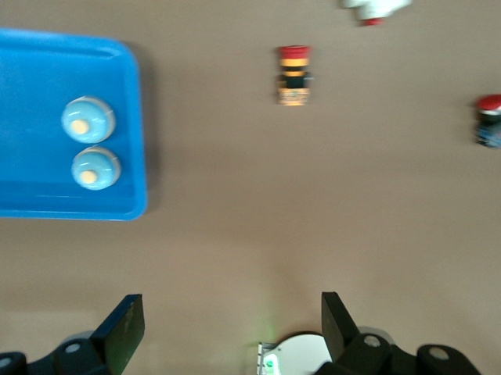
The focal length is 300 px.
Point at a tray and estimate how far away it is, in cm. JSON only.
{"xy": [47, 207], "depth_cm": 47.3}
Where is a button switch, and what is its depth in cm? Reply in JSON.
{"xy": [88, 120], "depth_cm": 40.0}
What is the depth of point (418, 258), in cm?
59.9
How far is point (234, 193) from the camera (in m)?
0.510
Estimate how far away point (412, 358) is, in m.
0.102
